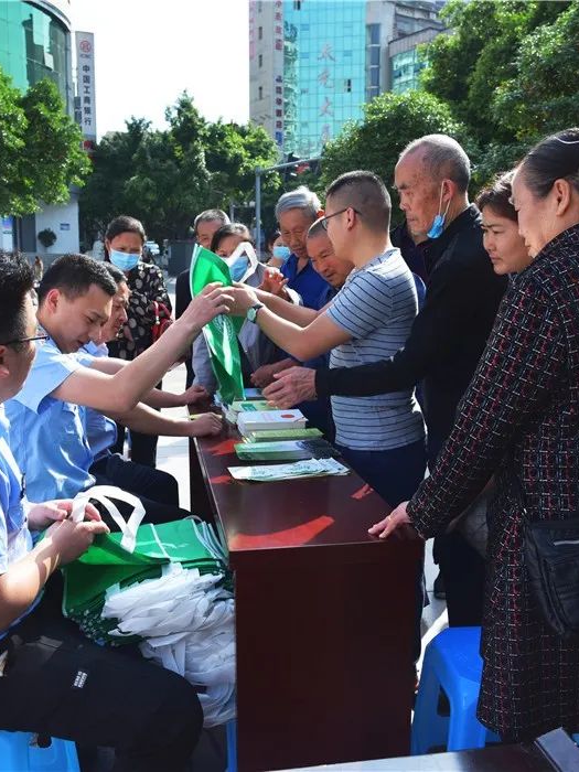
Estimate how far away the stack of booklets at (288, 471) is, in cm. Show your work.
Opposite edges: (230, 476), (344, 465)
Physical size ≈ 34.1 cm
Apparent size = √((344 − 230)² + (476 − 465)²) = 115 px
Focal length ≈ 750 px
Depth = focal length × physical size / apparent size = 750 × 34.1 / 115 = 222.4 cm
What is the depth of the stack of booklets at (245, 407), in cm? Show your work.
Opposite edges: (223, 416), (267, 401)
Physical size ≈ 18.2 cm
Apparent size = √((267 − 223)² + (416 − 401)²) = 46 px
Depth = focal length × physical size / apparent size = 750 × 18.2 / 46 = 296.7 cm
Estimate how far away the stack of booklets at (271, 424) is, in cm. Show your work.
Opposite edges: (236, 424), (305, 417)
Physical size ≈ 24.4 cm
Apparent size = √((305 − 236)² + (424 − 417)²) = 69 px
Depth = focal length × physical size / apparent size = 750 × 24.4 / 69 = 265.2 cm
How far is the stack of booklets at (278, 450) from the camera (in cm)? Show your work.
Opposite edges: (234, 453), (335, 449)
Physical size ≈ 32.9 cm
Apparent size = √((335 − 234)² + (453 − 449)²) = 101 px
Depth = focal length × physical size / apparent size = 750 × 32.9 / 101 = 244.3 cm
